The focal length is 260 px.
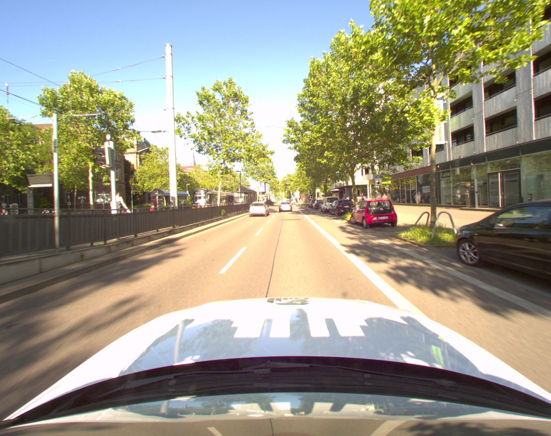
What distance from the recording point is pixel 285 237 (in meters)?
10.3

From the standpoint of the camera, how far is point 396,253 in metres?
6.92

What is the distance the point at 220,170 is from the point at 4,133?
808 inches

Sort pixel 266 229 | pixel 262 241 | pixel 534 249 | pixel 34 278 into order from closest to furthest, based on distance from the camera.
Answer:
pixel 534 249 < pixel 34 278 < pixel 262 241 < pixel 266 229

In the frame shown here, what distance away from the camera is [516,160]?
55.0ft

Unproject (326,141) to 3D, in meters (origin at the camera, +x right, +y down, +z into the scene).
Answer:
(3.28, -4.77, 15.81)

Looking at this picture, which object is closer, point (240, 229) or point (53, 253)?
point (53, 253)

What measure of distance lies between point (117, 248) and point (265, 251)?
4270 mm

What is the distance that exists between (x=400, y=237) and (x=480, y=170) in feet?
47.3

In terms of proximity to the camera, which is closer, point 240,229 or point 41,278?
point 41,278

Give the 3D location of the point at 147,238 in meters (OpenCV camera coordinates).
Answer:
(-4.47, 0.69, 9.26)

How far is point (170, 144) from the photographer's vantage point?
1200 centimetres

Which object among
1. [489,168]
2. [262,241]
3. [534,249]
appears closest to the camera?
[534,249]

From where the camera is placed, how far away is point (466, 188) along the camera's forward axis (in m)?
18.2

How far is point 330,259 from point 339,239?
10.3 ft

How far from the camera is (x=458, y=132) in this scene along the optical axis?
2431 centimetres

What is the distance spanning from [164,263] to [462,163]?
22177mm

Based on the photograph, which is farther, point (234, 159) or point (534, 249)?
point (234, 159)

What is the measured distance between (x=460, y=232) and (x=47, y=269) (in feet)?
29.4

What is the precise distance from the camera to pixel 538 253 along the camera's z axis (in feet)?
12.6

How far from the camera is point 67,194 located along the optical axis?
5031cm

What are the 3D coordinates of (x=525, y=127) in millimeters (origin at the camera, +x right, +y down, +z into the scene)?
(16507, -5907, 15962)

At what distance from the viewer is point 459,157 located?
19.5 meters
